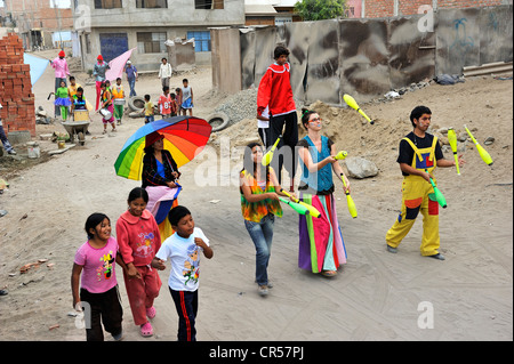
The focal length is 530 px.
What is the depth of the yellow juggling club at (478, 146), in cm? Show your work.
Opposite edges: (463, 125), (491, 164)
Physical span ≈ 40.6 cm
Span in the image = √((491 − 463)² + (164 − 125)²) = 48 px
Depth = focal length × physical span ÷ span in the image = 530 × 40.6 ÷ 48 = 448.3 cm
